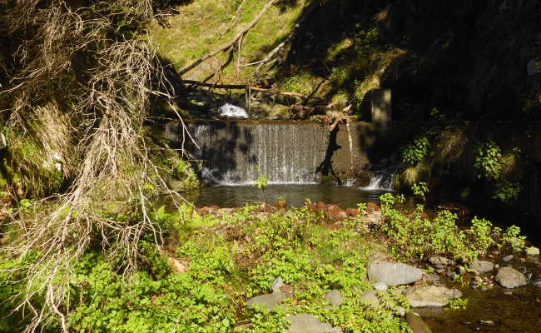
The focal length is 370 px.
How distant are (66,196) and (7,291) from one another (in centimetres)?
95

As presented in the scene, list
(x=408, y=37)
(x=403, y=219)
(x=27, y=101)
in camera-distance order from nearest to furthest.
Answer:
(x=27, y=101)
(x=403, y=219)
(x=408, y=37)

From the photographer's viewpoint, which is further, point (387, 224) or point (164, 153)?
point (164, 153)

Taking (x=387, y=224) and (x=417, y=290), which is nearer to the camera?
(x=417, y=290)

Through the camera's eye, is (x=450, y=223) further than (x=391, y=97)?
No

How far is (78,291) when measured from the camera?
342 centimetres

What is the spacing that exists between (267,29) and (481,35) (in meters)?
13.2

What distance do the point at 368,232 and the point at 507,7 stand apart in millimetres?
8302

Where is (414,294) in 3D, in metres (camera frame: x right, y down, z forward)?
(1.73, 1.53, 4.42)

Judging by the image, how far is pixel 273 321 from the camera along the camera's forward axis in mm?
3725

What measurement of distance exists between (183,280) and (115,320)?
32.4 inches

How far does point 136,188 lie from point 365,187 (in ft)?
28.4

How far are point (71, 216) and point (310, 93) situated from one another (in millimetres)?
14500

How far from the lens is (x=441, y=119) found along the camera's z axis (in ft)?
34.6

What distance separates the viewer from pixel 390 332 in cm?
367

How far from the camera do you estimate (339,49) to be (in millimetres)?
17703

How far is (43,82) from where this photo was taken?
5.02 meters

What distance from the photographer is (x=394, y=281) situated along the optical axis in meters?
4.71

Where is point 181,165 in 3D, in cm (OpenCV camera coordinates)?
(-174, -2, 721)

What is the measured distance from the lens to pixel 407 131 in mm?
11258

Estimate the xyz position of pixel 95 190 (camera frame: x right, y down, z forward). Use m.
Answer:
(-1.69, 0.23, 3.55)

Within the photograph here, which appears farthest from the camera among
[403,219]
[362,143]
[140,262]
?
[362,143]

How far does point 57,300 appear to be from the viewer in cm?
288
